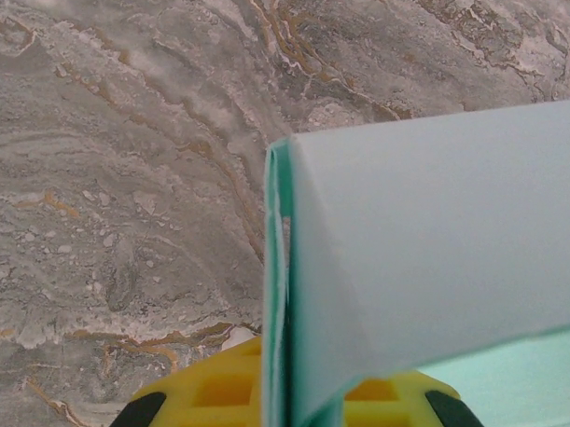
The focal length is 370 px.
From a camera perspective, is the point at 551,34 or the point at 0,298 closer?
the point at 0,298

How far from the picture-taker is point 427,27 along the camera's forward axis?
23.0cm

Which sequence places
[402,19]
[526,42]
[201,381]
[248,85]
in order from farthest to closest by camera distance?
[526,42], [402,19], [248,85], [201,381]

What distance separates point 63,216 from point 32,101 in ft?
0.157

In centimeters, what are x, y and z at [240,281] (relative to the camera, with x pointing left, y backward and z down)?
(2.0, -16.4, 3.0)

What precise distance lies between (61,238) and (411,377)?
134 mm

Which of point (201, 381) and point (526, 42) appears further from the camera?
point (526, 42)

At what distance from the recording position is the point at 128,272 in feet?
0.484

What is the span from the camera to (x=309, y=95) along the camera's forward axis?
0.191 metres

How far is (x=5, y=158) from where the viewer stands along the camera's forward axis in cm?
13.8

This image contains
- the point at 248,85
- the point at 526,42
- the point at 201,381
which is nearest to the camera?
the point at 201,381

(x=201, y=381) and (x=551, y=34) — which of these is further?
(x=551, y=34)

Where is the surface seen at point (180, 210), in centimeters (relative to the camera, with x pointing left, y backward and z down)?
(4.5, -15.9, -0.1)

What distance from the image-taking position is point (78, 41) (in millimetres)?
154

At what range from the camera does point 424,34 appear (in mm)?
228

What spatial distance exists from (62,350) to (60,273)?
1.12 inches

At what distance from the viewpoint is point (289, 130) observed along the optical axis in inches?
7.24

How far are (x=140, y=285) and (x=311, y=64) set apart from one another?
0.453ft

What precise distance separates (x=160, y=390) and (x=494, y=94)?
267mm

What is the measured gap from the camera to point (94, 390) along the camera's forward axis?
13.7 cm

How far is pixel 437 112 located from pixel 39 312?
226mm

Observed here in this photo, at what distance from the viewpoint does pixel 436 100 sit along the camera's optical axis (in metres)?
0.223

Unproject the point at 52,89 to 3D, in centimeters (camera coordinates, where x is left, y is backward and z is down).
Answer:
(9.4, -14.8, -5.0)
